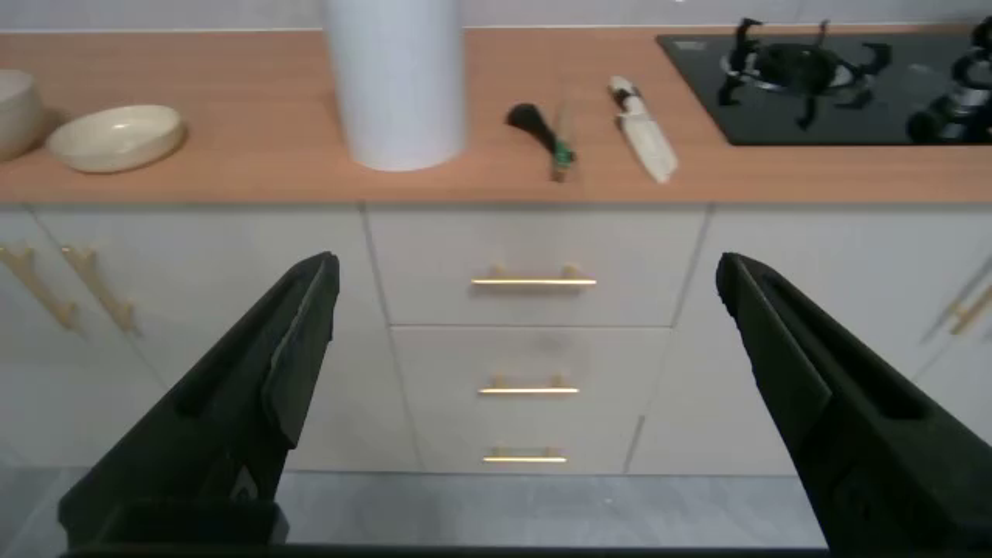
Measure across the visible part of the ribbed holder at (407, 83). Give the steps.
Real size ≈ 12.2 cm
Opposite edges: (336, 86), (462, 82)
Size in pixels = √((462 - 336)² + (86 - 82)²) = 126 px
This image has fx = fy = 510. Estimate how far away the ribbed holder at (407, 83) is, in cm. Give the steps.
Depth = focal length · real size / size in pixels = 510 · 12.2 / 126 = 49.4 cm
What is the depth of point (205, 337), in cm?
70.5
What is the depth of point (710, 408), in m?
0.798
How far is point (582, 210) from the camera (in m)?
0.532
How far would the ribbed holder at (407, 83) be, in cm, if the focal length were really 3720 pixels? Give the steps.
Depth = focal length · real size / size in pixels = 3720 · 12.2 / 126 = 360.2 cm
